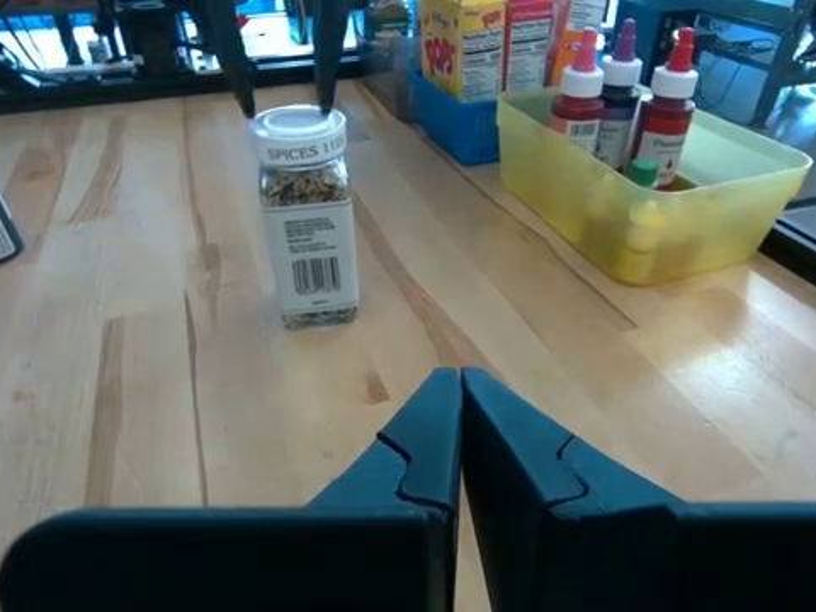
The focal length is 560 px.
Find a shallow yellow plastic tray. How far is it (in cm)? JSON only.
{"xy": [660, 237], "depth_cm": 31.0}
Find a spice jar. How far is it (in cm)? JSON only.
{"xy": [301, 138], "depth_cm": 24.1}
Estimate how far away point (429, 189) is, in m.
0.439
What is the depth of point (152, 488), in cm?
22.3
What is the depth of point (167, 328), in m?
0.302
